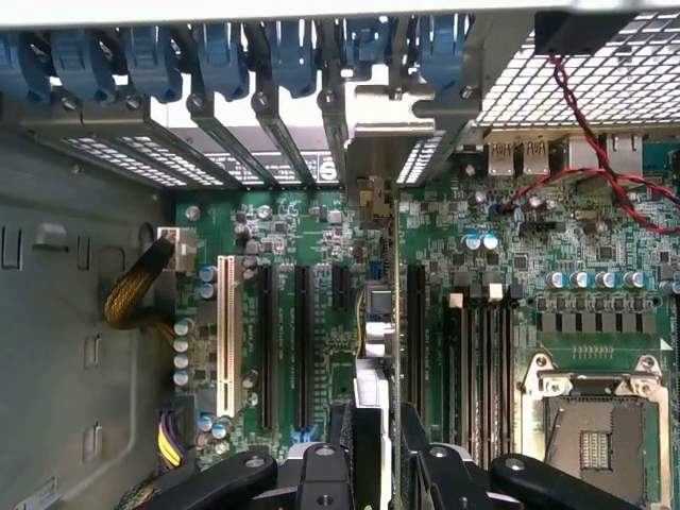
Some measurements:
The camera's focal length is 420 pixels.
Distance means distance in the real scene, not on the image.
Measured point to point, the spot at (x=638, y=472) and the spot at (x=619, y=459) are 11 millimeters apart.
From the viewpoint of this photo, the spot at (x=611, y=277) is 217 millimeters away.
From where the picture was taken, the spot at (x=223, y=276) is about 225 millimeters away.
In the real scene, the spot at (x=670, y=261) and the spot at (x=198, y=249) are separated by 261 millimeters, point to point.
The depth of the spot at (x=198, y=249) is 240 millimeters.
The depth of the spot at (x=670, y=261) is 224 millimeters.
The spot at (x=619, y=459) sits 221 millimeters from the camera.
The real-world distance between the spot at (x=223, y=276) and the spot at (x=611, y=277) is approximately 205 millimeters.
